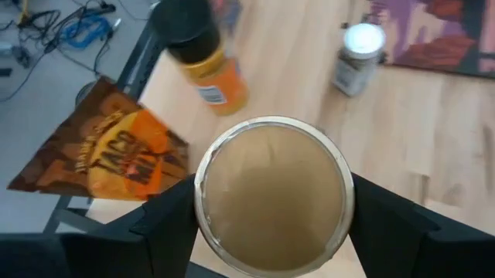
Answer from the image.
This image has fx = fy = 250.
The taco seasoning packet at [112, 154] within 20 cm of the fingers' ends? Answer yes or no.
Yes.
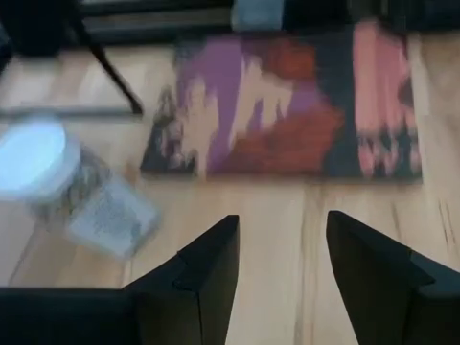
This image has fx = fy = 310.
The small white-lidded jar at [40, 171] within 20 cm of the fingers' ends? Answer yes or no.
Yes.
